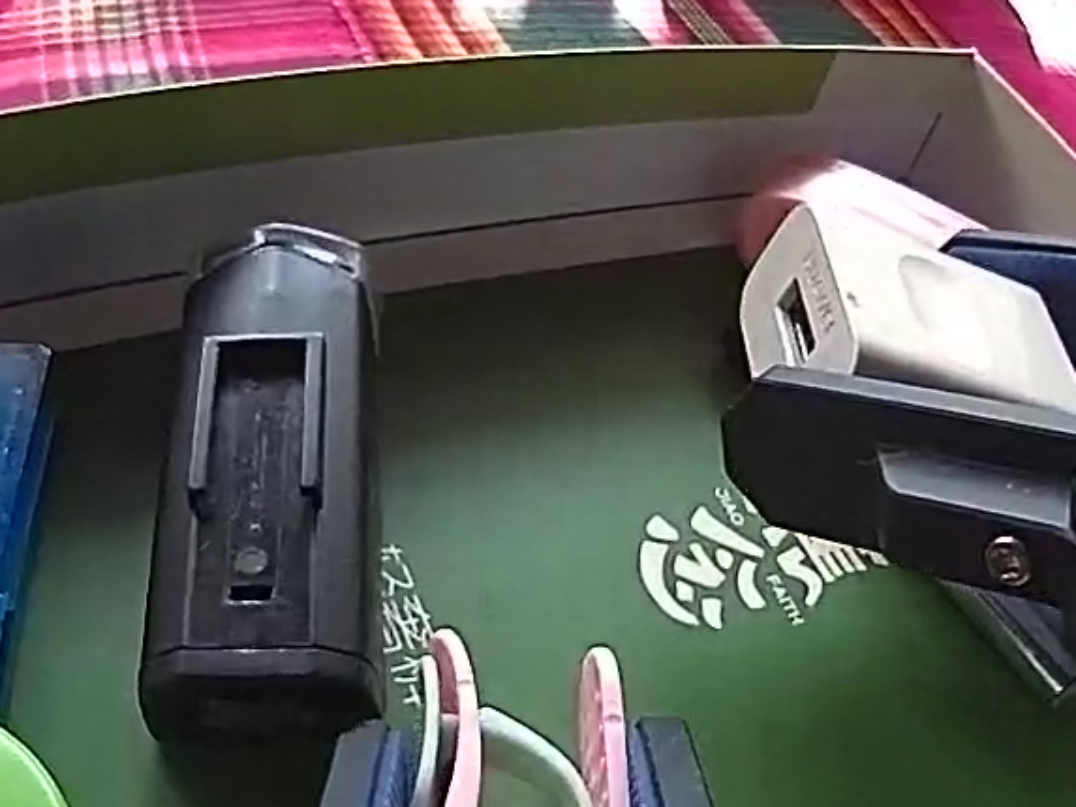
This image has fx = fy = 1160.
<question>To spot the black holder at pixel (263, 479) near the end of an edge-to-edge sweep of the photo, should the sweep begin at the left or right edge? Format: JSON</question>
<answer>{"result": "right"}</answer>
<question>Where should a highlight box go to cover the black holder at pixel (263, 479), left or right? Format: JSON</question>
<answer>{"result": "left"}</answer>
